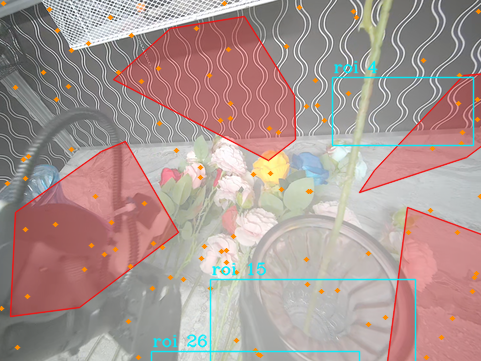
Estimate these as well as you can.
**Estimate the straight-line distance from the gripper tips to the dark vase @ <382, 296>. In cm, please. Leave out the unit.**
12.7

